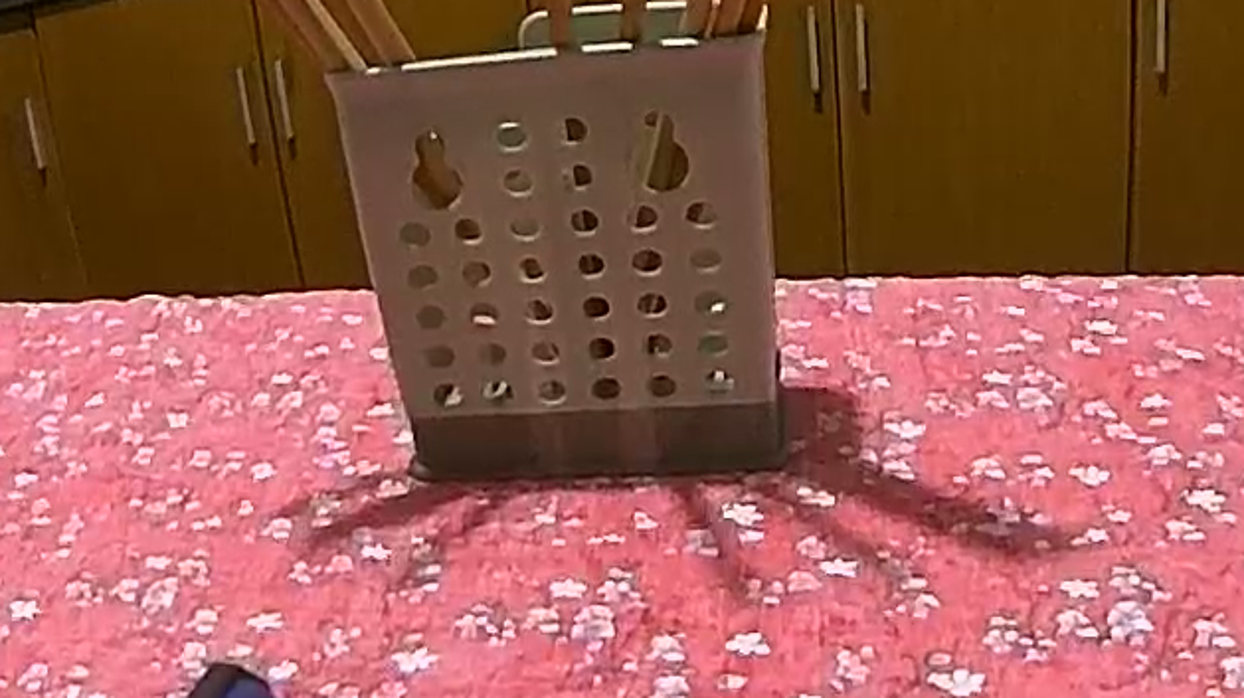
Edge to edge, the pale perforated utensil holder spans 12.8 cm.
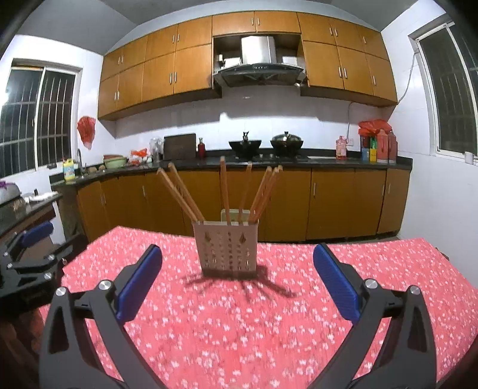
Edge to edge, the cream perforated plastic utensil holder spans 12.5 cm.
